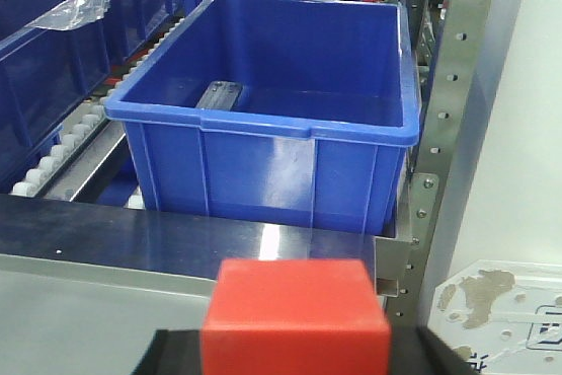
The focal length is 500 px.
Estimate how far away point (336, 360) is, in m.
0.087
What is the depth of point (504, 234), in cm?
82.4
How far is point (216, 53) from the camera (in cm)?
90.2
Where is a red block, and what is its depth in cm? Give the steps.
Location: (296, 350)
Edge pixels: (203, 369), (388, 369)
Span in pixels = 388 - 203 = 185 px
Physical span ≈ 3.2 cm
Distance from the camera = focal length * physical span / span in pixels = 500 * 3.2 / 185 = 8.6 cm
